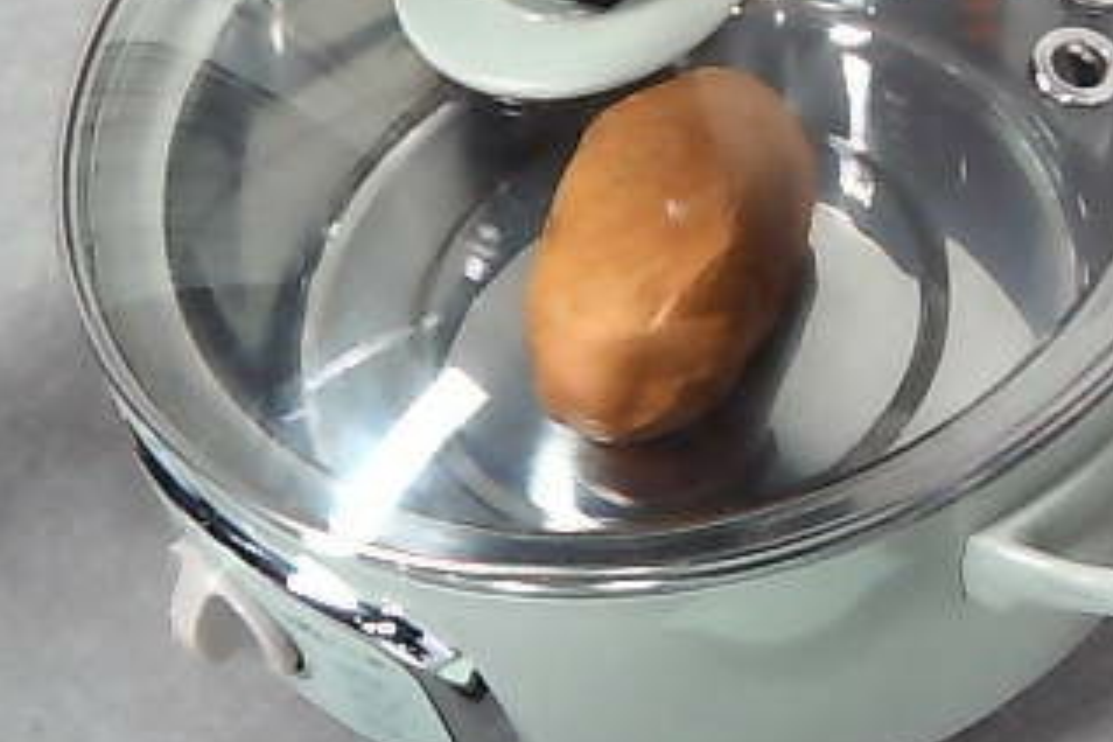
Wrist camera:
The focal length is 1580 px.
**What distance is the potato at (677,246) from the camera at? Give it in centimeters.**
34.0 centimeters.

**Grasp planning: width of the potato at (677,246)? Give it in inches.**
2.4 inches.

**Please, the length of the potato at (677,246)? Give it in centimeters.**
8.9 centimeters.

